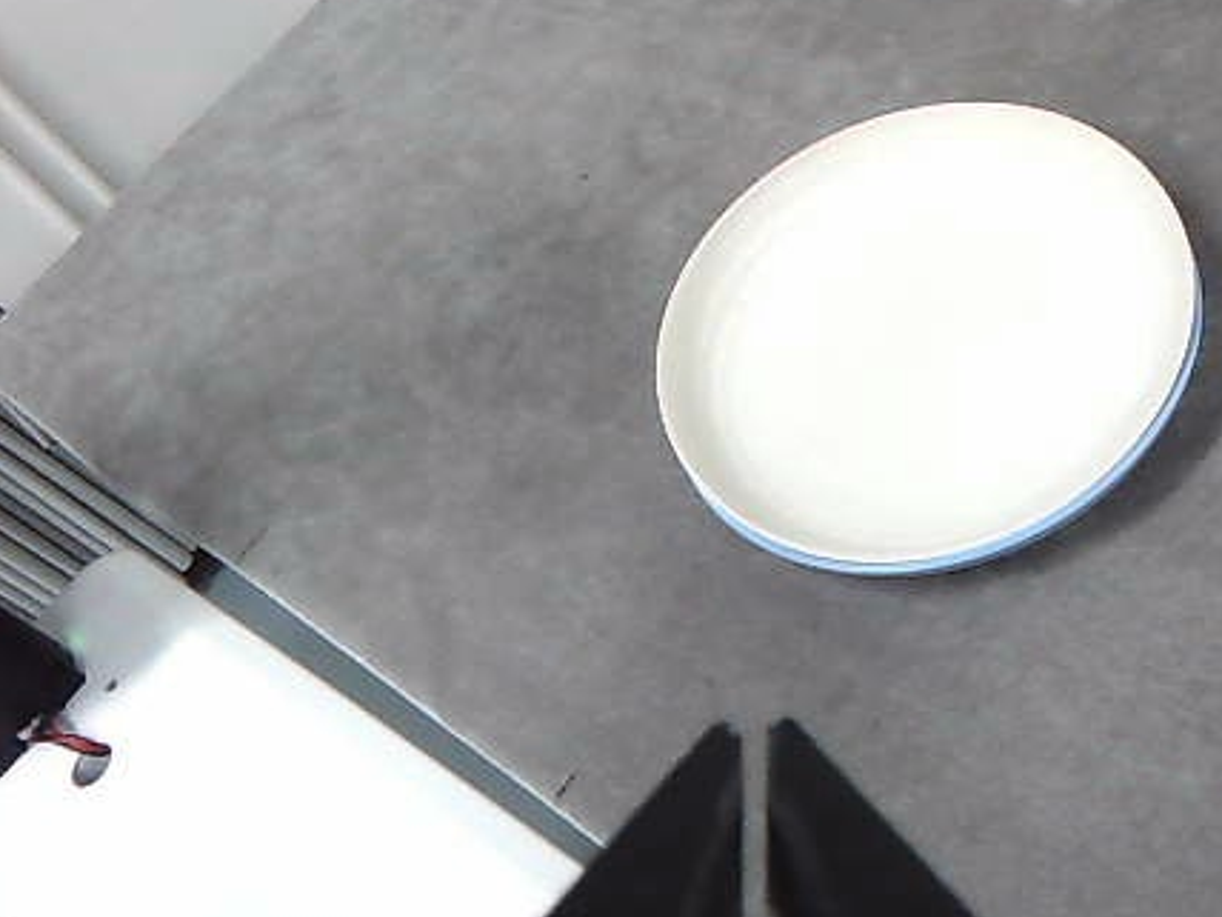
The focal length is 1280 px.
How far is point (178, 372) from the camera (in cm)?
67.5
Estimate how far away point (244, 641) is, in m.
0.55
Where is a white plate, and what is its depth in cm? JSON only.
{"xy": [932, 338], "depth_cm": 49.2}
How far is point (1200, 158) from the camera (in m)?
0.51
